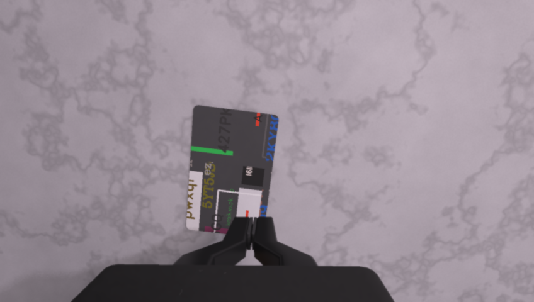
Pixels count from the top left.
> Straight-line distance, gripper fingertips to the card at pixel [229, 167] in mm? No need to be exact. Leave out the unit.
42
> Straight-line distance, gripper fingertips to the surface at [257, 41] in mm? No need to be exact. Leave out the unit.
106
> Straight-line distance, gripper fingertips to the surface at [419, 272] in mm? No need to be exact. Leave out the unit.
131
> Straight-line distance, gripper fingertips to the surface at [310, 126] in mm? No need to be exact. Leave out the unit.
69
